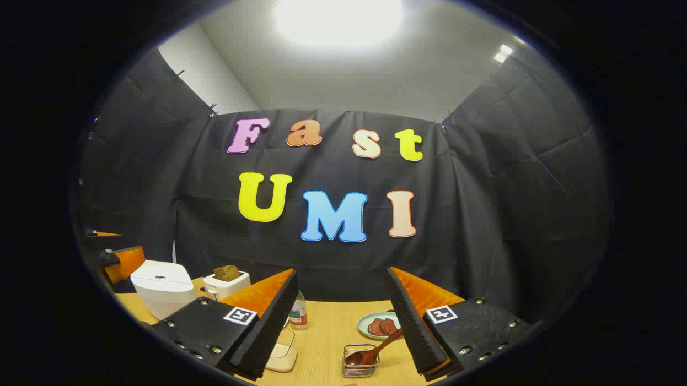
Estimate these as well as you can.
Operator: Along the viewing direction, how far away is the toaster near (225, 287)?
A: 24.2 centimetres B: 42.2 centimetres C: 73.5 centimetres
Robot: B
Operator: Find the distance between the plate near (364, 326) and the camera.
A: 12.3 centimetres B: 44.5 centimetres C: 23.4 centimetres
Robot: B
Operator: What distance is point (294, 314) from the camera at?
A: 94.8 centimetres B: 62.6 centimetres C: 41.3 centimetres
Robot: C
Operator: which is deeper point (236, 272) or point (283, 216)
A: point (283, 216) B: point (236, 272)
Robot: A
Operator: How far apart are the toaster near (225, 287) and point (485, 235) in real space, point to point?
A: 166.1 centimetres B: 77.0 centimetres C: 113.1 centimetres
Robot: C
